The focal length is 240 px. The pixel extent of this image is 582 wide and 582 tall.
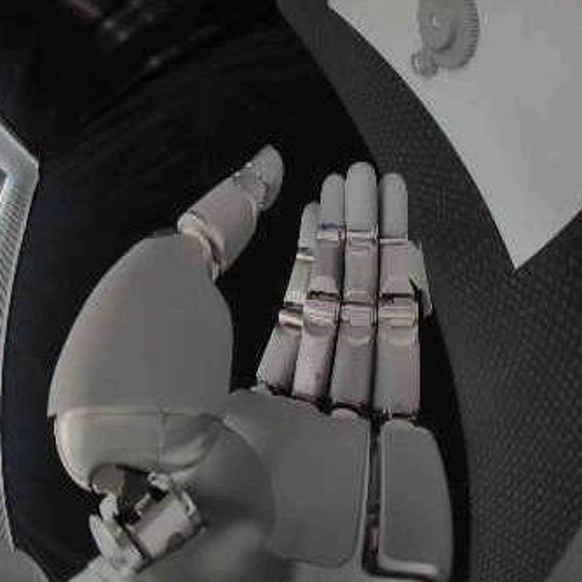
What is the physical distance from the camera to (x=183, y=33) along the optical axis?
32.89 inches

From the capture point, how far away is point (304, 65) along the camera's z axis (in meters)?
0.85

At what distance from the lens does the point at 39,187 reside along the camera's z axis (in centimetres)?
95.7

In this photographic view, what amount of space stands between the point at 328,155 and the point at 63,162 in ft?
5.33

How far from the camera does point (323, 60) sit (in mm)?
335

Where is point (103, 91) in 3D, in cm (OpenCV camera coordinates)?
(-106.3, -93.2, 87.5)

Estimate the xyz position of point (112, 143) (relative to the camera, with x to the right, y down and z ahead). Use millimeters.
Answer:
(-931, -620, 906)

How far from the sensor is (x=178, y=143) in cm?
83.7

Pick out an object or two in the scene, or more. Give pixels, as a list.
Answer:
- gear (448, 9)
- board (520, 100)

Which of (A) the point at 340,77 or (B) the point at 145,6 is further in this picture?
(B) the point at 145,6

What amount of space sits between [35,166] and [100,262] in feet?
3.92

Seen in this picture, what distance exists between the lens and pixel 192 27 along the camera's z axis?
821 mm

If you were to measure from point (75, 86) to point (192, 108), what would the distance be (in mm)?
821

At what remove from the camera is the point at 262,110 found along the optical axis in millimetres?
820

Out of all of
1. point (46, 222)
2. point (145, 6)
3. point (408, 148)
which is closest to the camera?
point (408, 148)

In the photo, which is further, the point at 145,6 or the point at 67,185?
the point at 67,185

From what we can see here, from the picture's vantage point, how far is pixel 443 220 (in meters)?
0.22

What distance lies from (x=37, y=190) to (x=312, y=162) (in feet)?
6.10
